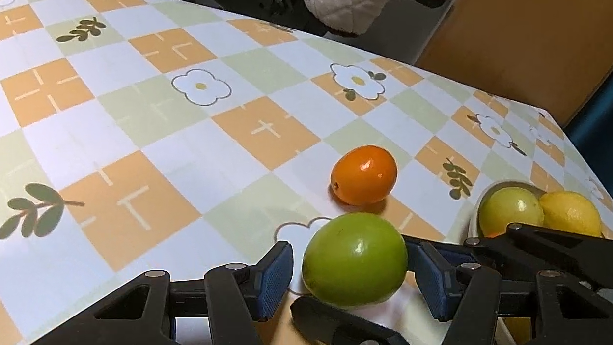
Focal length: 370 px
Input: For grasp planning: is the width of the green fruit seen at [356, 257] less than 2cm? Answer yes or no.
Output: no
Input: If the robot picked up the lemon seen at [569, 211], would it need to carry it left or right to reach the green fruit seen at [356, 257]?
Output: left
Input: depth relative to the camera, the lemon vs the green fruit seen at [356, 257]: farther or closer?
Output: farther
